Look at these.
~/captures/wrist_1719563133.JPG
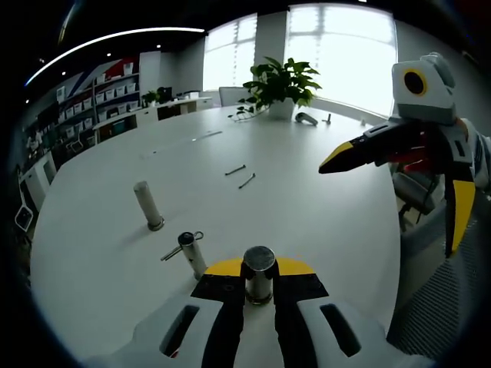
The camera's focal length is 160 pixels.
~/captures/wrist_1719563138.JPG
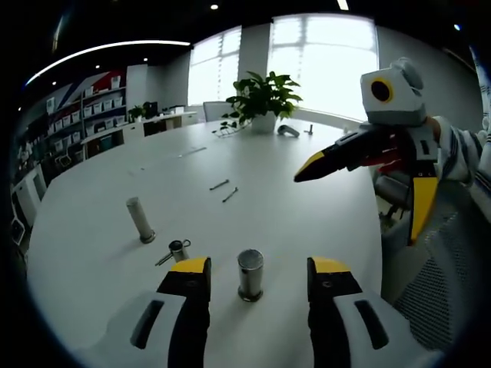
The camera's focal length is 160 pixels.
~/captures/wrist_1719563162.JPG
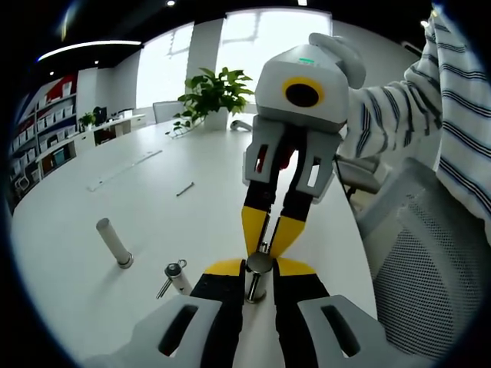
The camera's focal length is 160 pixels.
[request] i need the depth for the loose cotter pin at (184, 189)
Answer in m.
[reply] 0.30 m
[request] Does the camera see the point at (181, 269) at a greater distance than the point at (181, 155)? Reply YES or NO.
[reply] NO
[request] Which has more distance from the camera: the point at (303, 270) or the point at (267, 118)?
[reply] the point at (267, 118)
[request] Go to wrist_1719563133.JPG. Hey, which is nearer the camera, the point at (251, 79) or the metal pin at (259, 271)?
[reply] the metal pin at (259, 271)
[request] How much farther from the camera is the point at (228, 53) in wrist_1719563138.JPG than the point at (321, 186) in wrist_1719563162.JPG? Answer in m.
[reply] 2.44 m
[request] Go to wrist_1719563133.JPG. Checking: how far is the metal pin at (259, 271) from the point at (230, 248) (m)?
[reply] 0.09 m
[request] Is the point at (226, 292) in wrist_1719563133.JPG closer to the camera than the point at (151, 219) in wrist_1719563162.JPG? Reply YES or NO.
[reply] YES
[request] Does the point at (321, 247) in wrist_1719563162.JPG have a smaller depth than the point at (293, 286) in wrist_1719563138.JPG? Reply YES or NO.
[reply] NO
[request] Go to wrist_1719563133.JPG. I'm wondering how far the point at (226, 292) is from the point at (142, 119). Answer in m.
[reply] 2.88 m
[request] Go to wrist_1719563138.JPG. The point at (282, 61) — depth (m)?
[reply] 2.06 m
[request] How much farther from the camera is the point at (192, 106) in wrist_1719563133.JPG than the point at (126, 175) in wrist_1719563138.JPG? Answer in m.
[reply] 2.46 m
